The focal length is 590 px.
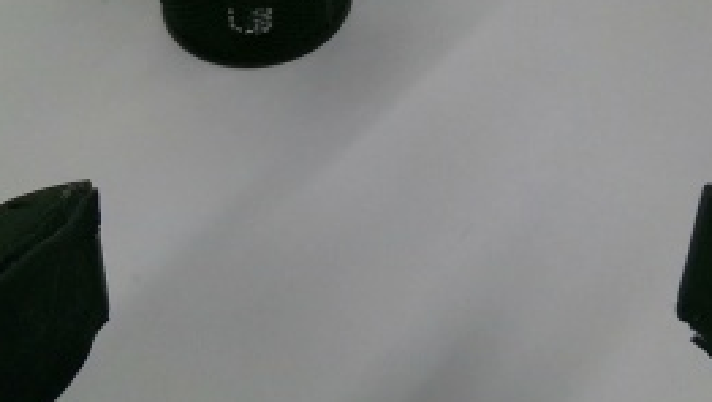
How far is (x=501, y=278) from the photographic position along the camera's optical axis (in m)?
0.195

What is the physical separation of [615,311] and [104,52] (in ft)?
0.725

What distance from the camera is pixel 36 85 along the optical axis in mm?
239

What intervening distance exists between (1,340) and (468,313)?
0.145 meters

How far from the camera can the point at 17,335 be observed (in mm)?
70

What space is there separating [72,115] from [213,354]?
0.380 feet

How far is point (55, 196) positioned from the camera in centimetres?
8.4

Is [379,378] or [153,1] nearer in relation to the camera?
[379,378]

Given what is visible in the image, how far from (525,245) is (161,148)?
0.137 metres

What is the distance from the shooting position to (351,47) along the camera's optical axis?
0.247 metres

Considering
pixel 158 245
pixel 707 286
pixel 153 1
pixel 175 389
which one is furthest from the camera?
pixel 153 1

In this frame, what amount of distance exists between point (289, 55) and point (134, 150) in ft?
0.237

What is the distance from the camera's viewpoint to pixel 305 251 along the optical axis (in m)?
0.200

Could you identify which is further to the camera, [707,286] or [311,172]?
[311,172]

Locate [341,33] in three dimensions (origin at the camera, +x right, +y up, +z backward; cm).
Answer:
(-0.6, 7.1, -25.1)

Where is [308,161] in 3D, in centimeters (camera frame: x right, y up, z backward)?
(-1.8, 1.5, -21.9)

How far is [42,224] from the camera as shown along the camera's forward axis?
77 mm

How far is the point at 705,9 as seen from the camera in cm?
25.7

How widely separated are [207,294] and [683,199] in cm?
16.8

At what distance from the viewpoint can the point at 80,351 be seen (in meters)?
0.083

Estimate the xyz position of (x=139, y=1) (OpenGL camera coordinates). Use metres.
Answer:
(-0.097, 0.090, -0.263)

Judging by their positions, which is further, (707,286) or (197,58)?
(197,58)

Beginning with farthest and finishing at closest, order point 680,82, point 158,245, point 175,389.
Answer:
1. point 680,82
2. point 158,245
3. point 175,389
